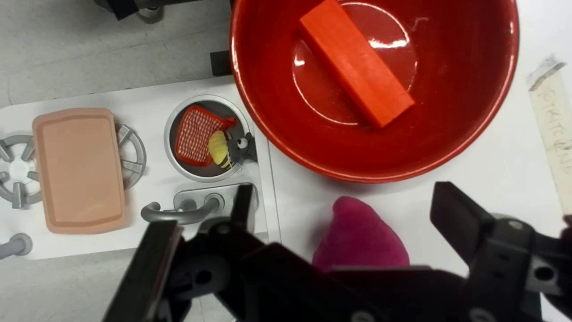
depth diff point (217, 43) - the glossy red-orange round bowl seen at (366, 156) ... 86 cm
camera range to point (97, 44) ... 107 cm
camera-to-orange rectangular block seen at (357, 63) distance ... 22 cm
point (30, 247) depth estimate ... 63 cm
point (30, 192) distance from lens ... 62 cm
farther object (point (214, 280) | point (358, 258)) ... point (358, 258)
